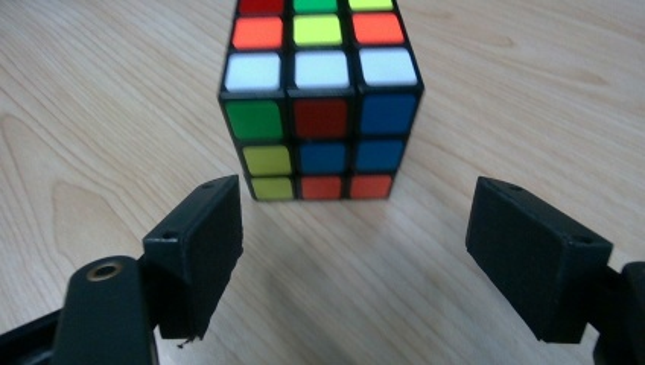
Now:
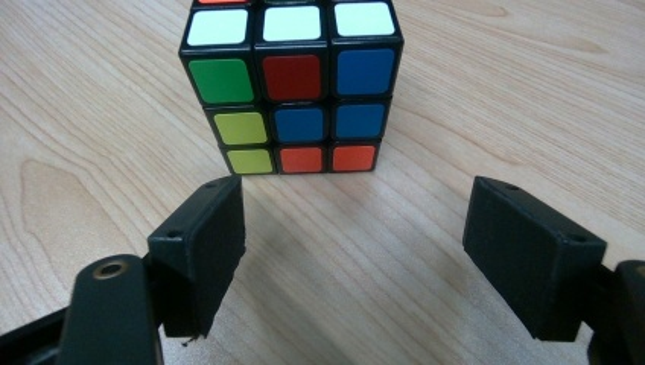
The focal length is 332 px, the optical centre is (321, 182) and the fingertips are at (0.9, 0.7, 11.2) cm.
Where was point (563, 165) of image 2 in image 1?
[568, 194]
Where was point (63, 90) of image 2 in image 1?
[90, 113]
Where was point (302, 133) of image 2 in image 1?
[324, 165]
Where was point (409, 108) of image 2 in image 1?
[421, 137]
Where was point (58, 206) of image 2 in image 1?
[88, 227]
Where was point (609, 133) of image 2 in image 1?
[612, 164]
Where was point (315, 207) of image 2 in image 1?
[332, 232]
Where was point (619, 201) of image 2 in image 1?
[623, 231]
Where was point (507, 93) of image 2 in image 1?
[515, 123]
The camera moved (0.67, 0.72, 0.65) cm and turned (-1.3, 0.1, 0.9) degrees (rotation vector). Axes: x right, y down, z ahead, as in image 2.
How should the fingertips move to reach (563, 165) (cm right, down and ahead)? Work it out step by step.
Same point in image 1: (568, 194)
Lens distortion: small
Corrected for the turn = (568, 194) rotated by (1.3, -0.1, -0.9) degrees = (567, 183)
Parallax in y = 183 - 165 = 18 px
Pixels from centre = 183 - 182 = 1 px
Depth = (focal length × move down - pixels from centre × move ahead) / parallax = (332 × 0.72 - 1 × 0.65) / 18 = (239.04 - 0.65) / 18 = 238.39 / 18 = 13.2 cm
Right of the camera = (x - centre x) × depth / focal length = (563 - 321) × 13.2 / 332 = 9.6 cm
Down from the camera = (y - centre y) × depth / focal length = (165 - 182) × 13.2 / 332 = -0.7 cm
Offset = (right, down, depth) - fingertips = (9.6, -0.7, 13.2) - (0.9, 0.7, 11.2) = (8.7, -1.4, 2.0) cm
Between the fingers? no
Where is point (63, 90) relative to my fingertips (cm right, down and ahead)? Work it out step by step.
Same point in image 1: (90, 113)
Lens distortion: small
Corrected for the turn = (90, 113) rotated by (1.3, -0.1, -0.9) degrees = (87, 109)
Parallax in x = 87 - 63 = 24 px
Pixels from centre = 87 - 321 = -234 px
Depth = (focal length × move right - pixels from centre × move ahead) / parallax = (332 × 0.67 - (-234) × 0.65) / 24 = (222.44 - (-152.1)) / 24 = 374.54 / 24 = 15.6 cm
Right of the camera ≈ -12.3 cm
Down from the camera ≈ -4.4 cm
Offset = (right, down, depth) - fingertips = (-12.3, -4.4, 15.6) - (0.9, 0.7, 11.2) = (-13.2, -5.1, 4.4) cm
Between the fingers? no
